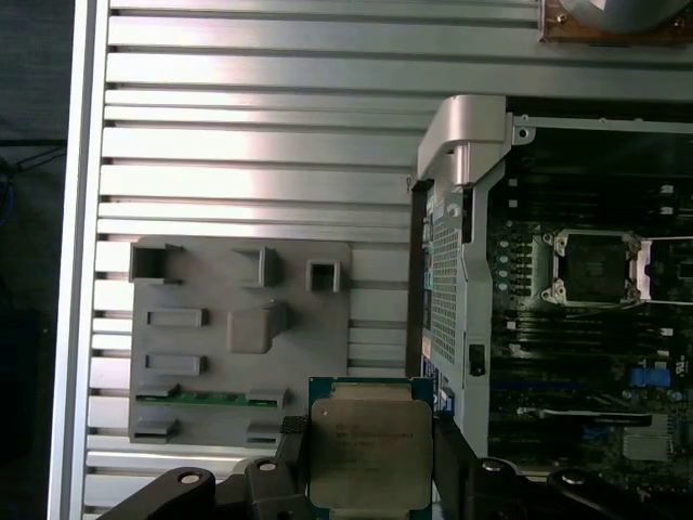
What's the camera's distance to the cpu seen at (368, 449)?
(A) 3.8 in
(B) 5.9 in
B
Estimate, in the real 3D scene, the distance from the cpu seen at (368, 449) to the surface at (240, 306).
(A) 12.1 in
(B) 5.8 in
A
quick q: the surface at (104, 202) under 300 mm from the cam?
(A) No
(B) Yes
A
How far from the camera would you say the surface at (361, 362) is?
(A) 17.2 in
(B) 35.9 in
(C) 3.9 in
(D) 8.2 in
A
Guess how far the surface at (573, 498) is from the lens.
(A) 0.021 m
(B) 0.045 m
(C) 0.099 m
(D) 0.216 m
C
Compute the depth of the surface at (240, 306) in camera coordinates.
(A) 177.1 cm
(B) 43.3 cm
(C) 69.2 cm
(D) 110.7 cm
B
